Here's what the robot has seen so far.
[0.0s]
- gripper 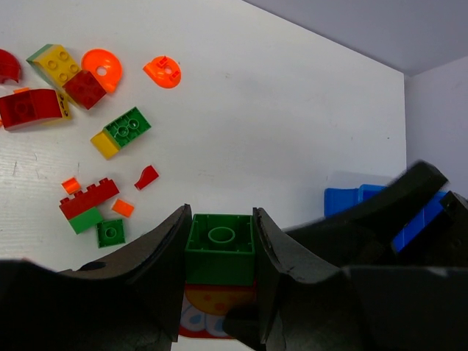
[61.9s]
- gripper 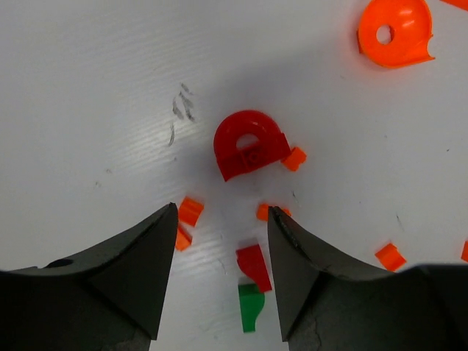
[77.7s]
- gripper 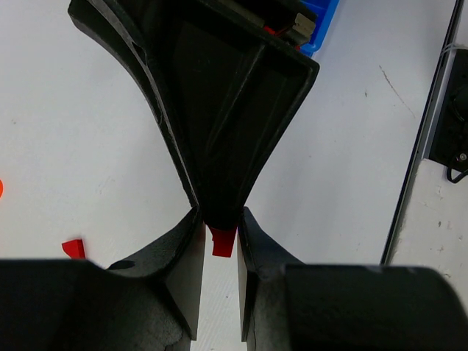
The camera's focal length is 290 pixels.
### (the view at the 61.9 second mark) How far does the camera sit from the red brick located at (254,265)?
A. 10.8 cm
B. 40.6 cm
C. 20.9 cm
C

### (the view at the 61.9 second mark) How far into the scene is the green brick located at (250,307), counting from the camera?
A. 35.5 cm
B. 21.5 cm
B

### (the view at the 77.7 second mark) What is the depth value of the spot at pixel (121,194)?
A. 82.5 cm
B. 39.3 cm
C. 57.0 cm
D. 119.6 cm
B

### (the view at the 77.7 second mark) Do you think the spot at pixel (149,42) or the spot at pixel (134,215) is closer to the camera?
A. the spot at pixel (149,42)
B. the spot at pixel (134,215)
A

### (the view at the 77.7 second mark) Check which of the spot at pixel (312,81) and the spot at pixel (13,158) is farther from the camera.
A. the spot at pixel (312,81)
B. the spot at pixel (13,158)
B

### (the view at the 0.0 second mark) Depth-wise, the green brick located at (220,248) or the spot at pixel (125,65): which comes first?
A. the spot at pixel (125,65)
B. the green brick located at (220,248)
B

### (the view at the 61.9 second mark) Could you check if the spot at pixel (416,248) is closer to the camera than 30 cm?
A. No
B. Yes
B

